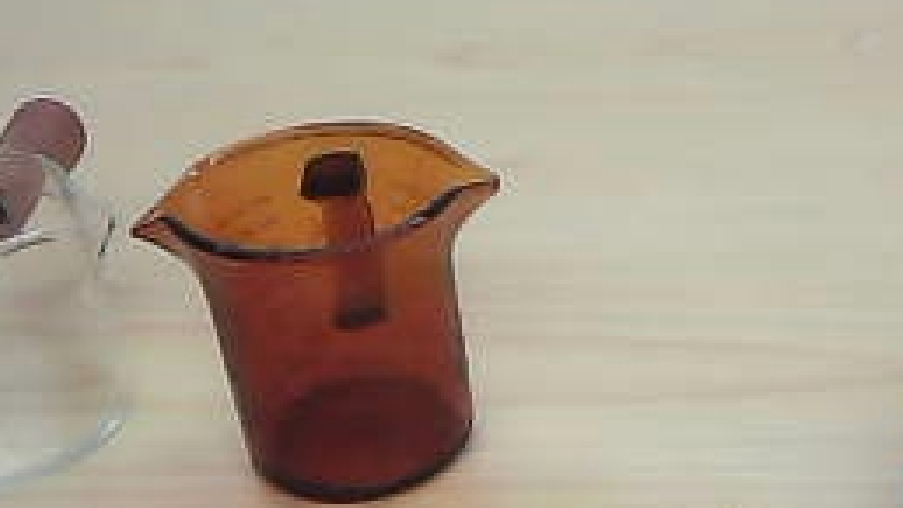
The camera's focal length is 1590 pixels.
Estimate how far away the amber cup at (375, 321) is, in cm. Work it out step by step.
Physical size ≈ 7.6 cm
Edge pixels: (280, 136), (447, 460)
Apparent size = √((447 − 280)² + (460 − 136)²) = 365 px
Distance = focal length × physical size ÷ apparent size = 1590 × 7.6 ÷ 365 = 33.1 cm
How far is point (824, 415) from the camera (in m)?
0.34
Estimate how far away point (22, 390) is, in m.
0.35
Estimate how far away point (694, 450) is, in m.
0.34
